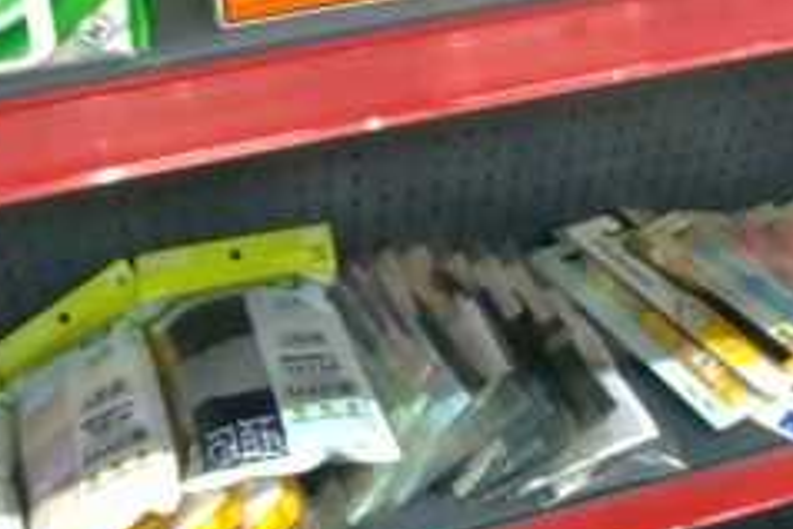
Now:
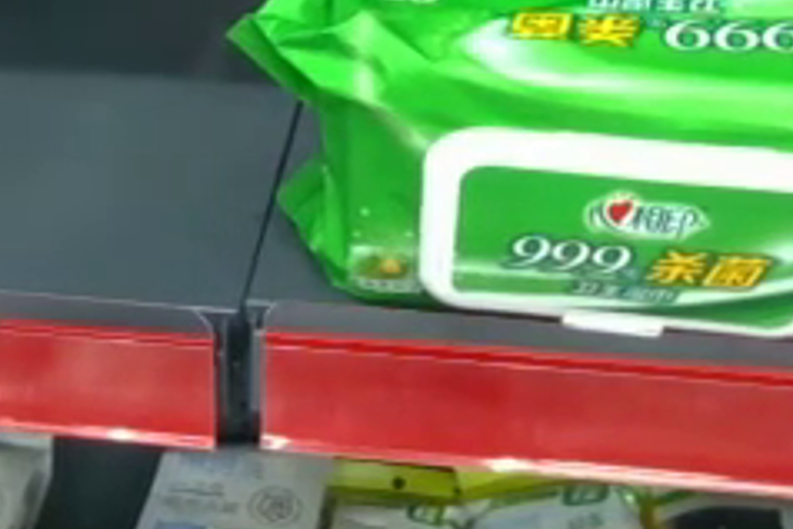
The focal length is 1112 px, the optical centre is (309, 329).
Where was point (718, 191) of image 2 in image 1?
out of view
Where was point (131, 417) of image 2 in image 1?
out of view
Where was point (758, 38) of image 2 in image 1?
out of view
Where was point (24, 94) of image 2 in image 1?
out of view
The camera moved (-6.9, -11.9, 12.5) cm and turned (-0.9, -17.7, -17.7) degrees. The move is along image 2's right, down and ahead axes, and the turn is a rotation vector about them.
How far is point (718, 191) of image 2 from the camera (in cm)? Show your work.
In image 1: out of view, so can't triangulate
Depth by eye: about 27.2 cm
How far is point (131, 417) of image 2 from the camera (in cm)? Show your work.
In image 1: out of view, so can't triangulate
Depth by eye: about 35.9 cm
